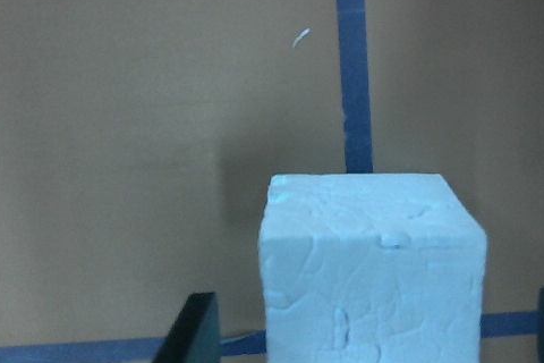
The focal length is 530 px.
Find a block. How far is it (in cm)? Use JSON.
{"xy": [372, 258], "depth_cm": 12.3}
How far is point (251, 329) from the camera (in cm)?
17.9
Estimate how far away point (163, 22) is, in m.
0.16
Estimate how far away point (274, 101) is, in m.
0.17
